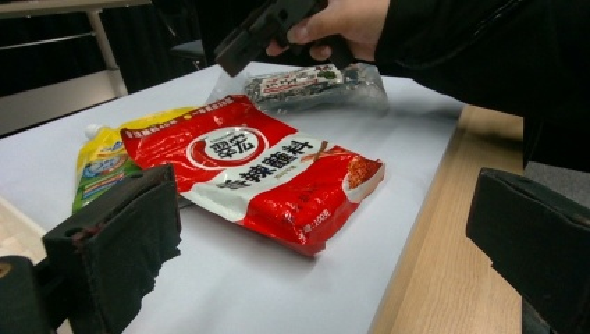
From the viewpoint of this photo, the surface at <9, 195> is 11.2in away.
The estimated depth of the red packet at <265, 167> from the camera is 10.7in.
The 3D distance between the surface at <317, 220> and the red packet at <265, 167> comes to 3.4in.
The surface at <344, 209> lies at roughly 8.9in from the camera.
From the viewpoint of this photo, the surface at <464, 317> is 7.3in away.
